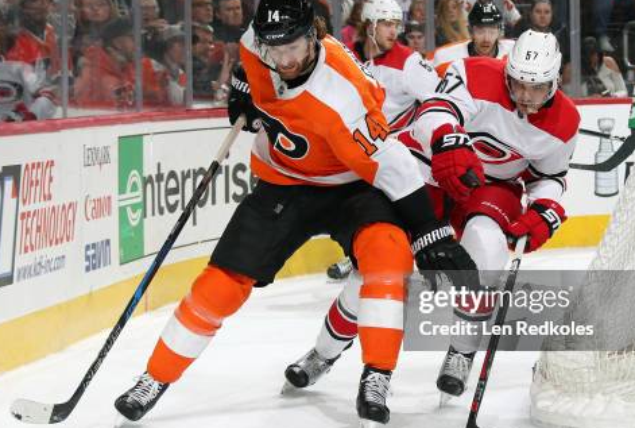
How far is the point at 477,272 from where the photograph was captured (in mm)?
7998

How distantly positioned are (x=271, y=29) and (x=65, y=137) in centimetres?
338

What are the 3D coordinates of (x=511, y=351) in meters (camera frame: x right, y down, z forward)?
(0.69, 0.49, 10.04)

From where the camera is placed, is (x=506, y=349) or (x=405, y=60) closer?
(x=506, y=349)

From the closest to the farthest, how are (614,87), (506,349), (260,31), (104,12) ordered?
1. (260,31)
2. (506,349)
3. (104,12)
4. (614,87)

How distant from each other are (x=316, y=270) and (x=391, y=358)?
24.2ft

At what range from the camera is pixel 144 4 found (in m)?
13.1

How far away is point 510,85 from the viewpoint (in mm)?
8451

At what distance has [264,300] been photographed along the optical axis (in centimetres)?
1276

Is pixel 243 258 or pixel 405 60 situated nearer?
pixel 243 258

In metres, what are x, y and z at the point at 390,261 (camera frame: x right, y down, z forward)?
(0.19, 0.12, 7.27)

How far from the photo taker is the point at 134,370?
956cm

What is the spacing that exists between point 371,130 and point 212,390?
180cm

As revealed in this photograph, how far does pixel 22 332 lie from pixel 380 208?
2.37 m

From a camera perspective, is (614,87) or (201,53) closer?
(201,53)

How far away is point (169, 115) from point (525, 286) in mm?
2547

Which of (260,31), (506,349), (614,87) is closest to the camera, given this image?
(260,31)

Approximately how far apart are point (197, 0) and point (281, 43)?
7125mm

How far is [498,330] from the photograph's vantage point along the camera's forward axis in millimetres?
7759

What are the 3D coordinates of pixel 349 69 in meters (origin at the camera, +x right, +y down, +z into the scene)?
(0.08, -0.38, 7.37)

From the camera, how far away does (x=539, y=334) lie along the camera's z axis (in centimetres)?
1025

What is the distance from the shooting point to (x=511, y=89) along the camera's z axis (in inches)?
332

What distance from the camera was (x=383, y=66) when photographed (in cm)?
1230
